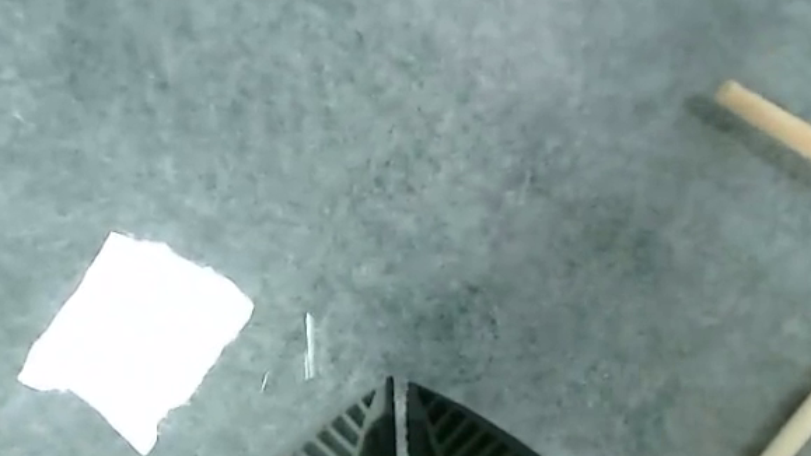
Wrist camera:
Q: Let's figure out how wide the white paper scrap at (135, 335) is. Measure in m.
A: 0.032
